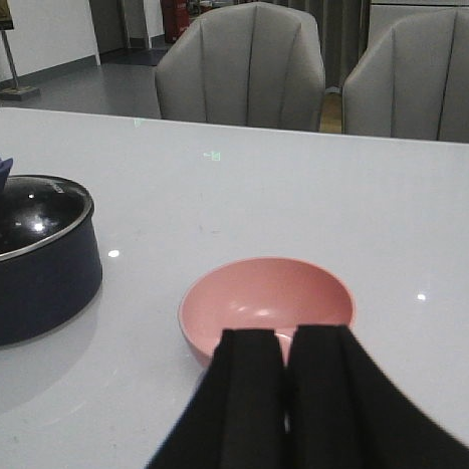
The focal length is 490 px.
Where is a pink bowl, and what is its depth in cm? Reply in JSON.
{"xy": [273, 293], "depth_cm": 43.5}
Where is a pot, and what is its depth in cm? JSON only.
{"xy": [28, 263], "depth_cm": 40.2}
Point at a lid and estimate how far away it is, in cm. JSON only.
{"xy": [37, 210], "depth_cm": 45.2}
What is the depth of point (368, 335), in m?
0.434
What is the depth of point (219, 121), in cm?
146.6
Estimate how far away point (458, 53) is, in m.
1.229
